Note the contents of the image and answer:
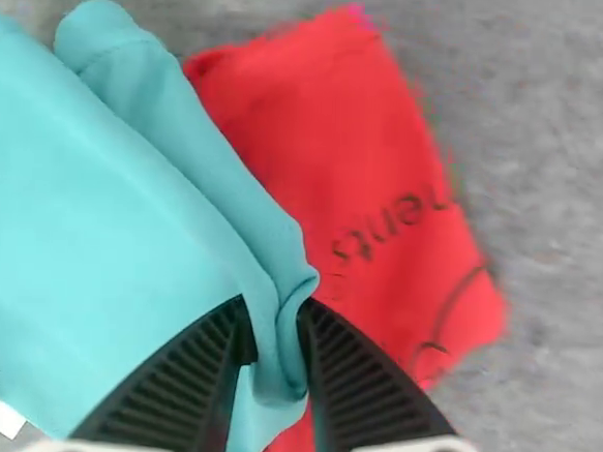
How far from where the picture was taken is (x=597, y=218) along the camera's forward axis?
214mm

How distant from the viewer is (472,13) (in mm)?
206

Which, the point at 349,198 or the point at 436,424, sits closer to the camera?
the point at 436,424

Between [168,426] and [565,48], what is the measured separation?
0.727ft

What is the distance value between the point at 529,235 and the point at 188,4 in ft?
0.602

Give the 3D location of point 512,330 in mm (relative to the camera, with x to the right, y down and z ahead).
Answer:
(98, 49, 216)

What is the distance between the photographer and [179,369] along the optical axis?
0.311 feet

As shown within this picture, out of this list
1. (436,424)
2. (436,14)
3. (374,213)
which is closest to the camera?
(436,424)

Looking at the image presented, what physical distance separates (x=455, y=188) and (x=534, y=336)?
7.9 centimetres

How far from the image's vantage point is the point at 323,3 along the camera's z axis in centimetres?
20.5

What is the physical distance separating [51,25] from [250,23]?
0.086 meters

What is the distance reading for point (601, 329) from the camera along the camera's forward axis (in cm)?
21.7

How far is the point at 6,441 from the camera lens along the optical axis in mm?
217

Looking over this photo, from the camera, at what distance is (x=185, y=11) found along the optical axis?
0.205 m

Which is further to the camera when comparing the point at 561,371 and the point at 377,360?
the point at 561,371

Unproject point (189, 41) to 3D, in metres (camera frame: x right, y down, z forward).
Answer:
(-0.049, -0.080, 0.205)

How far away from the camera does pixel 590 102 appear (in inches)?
8.29

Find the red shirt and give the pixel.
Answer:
(381, 178)
